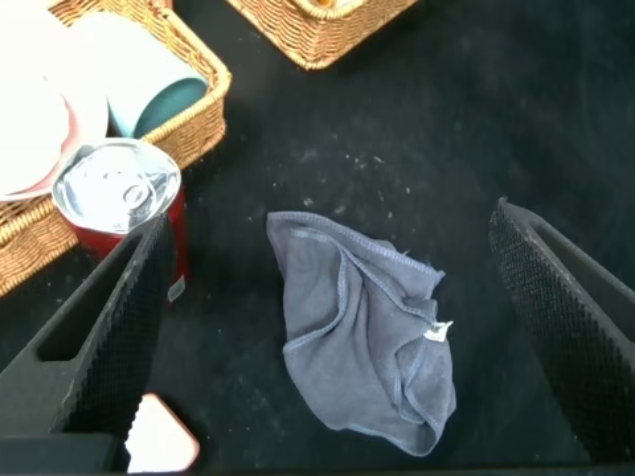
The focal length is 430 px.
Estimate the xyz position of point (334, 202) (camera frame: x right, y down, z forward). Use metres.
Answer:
(0.014, -0.032, 0.388)

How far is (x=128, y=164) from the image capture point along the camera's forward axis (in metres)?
0.202

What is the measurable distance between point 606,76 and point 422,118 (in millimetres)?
277

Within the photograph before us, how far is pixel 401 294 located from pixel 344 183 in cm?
12.1

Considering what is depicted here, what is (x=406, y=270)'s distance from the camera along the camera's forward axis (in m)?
0.338

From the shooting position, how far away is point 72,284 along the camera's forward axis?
1.022ft

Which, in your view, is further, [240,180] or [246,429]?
[240,180]

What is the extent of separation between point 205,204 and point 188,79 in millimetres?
100

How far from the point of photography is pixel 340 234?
1.117 feet

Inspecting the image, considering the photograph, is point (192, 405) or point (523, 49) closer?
point (192, 405)

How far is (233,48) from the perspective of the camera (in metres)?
0.427

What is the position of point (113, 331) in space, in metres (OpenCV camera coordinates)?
(-0.039, 0.018, 0.079)

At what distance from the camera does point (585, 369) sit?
0.084 metres

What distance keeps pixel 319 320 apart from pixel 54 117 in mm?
237

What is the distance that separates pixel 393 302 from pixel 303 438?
0.119 metres

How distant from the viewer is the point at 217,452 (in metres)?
0.293

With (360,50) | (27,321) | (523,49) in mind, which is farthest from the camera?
(523,49)

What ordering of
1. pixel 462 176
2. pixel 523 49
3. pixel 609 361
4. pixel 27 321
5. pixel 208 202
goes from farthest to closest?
1. pixel 523 49
2. pixel 462 176
3. pixel 208 202
4. pixel 27 321
5. pixel 609 361

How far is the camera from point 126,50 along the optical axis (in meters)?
0.307

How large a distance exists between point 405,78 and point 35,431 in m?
0.472

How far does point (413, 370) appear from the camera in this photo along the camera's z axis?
1.018 ft

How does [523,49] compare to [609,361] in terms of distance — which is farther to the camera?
[523,49]

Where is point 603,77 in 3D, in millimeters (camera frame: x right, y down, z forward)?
(354, -199, 541)
